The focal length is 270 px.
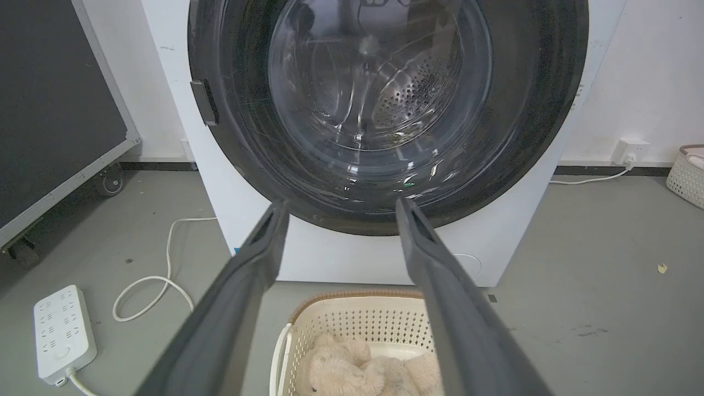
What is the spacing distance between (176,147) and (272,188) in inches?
35.41

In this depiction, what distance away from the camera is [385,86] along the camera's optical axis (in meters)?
0.419

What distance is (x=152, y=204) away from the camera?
38.37 inches

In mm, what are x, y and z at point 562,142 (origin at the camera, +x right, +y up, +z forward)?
(332, 78, 408)

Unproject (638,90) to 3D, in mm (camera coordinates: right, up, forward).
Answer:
(975, 345, 844)

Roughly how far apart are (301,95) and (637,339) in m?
0.851

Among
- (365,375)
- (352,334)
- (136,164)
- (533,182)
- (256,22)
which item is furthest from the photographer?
(136,164)

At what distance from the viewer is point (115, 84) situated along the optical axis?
0.944 m

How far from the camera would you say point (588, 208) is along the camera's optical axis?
2.893ft

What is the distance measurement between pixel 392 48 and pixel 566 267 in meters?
0.730

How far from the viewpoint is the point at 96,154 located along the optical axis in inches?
35.35

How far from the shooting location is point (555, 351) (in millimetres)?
534

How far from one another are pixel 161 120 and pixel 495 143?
3.828ft

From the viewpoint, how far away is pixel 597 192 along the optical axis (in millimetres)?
951

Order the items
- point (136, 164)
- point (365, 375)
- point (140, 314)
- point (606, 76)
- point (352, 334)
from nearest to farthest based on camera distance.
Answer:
point (365, 375)
point (352, 334)
point (140, 314)
point (606, 76)
point (136, 164)

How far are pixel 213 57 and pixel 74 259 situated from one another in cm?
86.3

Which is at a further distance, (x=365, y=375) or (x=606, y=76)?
(x=606, y=76)

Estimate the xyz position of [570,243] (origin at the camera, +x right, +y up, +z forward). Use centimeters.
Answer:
(64.6, -15.0, 76.3)

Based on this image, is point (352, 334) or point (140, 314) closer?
point (352, 334)

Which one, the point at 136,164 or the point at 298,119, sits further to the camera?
the point at 136,164

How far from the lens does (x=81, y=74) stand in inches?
32.37

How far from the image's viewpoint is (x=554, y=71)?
31.3 cm

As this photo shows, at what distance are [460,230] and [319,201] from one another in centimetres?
28.1
